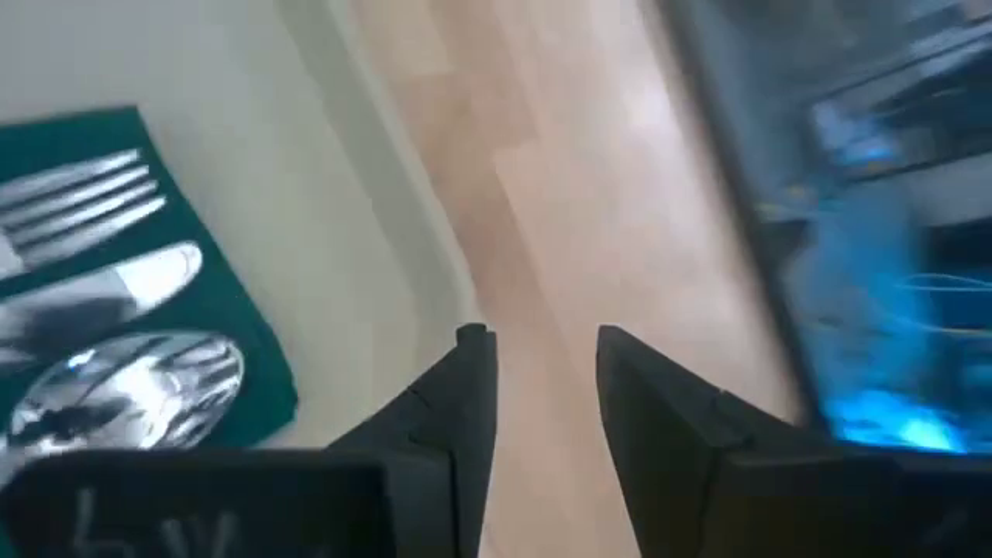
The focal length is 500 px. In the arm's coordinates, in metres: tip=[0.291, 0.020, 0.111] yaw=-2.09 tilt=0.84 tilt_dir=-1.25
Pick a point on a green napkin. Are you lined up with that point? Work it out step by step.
Green napkin: at (47, 144)
Going straight down, the gripper lands at: (334, 378)
Error right in the picture ≈ -0.102 m
Error up in the picture ≈ 0.070 m
Picture right, in the arm's axes = (cos(yaw), sin(yaw)) = (cos(-2.09), sin(-2.09)) = (-0.496, -0.868)
Picture up, in the arm's axes = (-sin(yaw), cos(yaw)) = (0.868, -0.496)
Move = error right × picture right + error up × picture up = -0.102 × (-0.496, -0.868) + 0.070 × (0.868, -0.496) = (0.111, 0.054) m
Goal = tip + move = (0.291, 0.020) + (0.111, 0.054) = (0.402, 0.074) m
Distance to move = √(0.111² + 0.054²) = 0.123 m
Lined up (within 0.02 m)? 0.123 ≥ 0.02, so no
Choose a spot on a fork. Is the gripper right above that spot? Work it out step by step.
Fork: at (70, 203)
Going straight down, the gripper lands at: (334, 378)
Error right in the picture ≈ -0.094 m
Error up in the picture ≈ 0.052 m
Picture right, in the arm's axes = (cos(yaw), sin(yaw)) = (cos(-2.09), sin(-2.09)) = (-0.496, -0.868)
Picture up, in the arm's axes = (-sin(yaw), cos(yaw)) = (0.868, -0.496)
Move = error right × picture right + error up × picture up = -0.094 × (-0.496, -0.868) + 0.052 × (0.868, -0.496) = (0.092, 0.056) m
Goal = tip + move = (0.291, 0.020) + (0.092, 0.056) = (0.383, 0.076) m
Distance to move = √(0.092² + 0.056²) = 0.108 m
Lined up (within 0.02 m)? 0.108 ≥ 0.02, so no
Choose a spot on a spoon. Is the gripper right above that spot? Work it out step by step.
Spoon: at (140, 394)
Going straight down, the gripper lands at: (334, 378)
Error right in the picture ≈ -0.067 m
Error up in the picture ≈ -0.007 m
Picture right, in the arm's axes = (cos(yaw), sin(yaw)) = (cos(-2.09), sin(-2.09)) = (-0.496, -0.868)
Picture up, in the arm's axes = (-sin(yaw), cos(yaw)) = (0.868, -0.496)
Move = error right × picture right + error up × picture up = -0.067 × (-0.496, -0.868) + (-0.007) × (0.868, -0.496) = (0.027, 0.062) m
Goal = tip + move = (0.291, 0.020) + (0.027, 0.062) = (0.318, 0.082) m
Distance to move = √(0.027² + 0.062²) = 0.068 m
Lined up (within 0.02 m)? 0.068 ≥ 0.02, so no
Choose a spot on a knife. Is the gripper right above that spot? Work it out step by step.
Knife: at (56, 318)
Going straight down, the gripper lands at: (334, 378)
Error right in the picture ≈ -0.091 m
Error up in the picture ≈ 0.015 m
Picture right, in the arm's axes = (cos(yaw), sin(yaw)) = (cos(-2.09), sin(-2.09)) = (-0.496, -0.868)
Picture up, in the arm's axes = (-sin(yaw), cos(yaw)) = (0.868, -0.496)
Move = error right × picture right + error up × picture up = -0.091 × (-0.496, -0.868) + 0.015 × (0.868, -0.496) = (0.058, 0.072) m
Goal = tip + move = (0.291, 0.020) + (0.058, 0.072) = (0.349, 0.092) m
Distance to move = √(0.058² + 0.072²) = 0.092 m
Lined up (within 0.02 m)? 0.092 ≥ 0.02, so no
